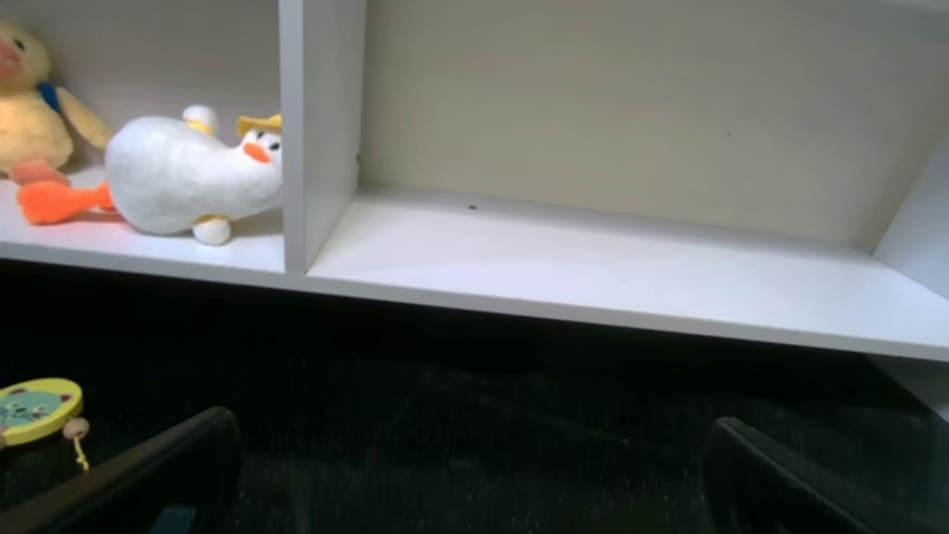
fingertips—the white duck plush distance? ~27.8 centimetres
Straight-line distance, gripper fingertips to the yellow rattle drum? ~31.8 centimetres
